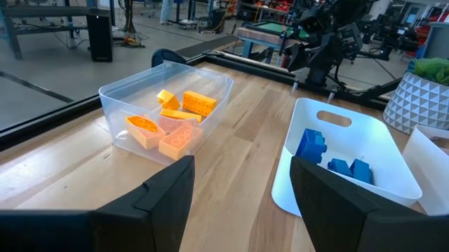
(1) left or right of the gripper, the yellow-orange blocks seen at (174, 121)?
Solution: left
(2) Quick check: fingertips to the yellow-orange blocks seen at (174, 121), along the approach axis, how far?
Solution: 6.1 in
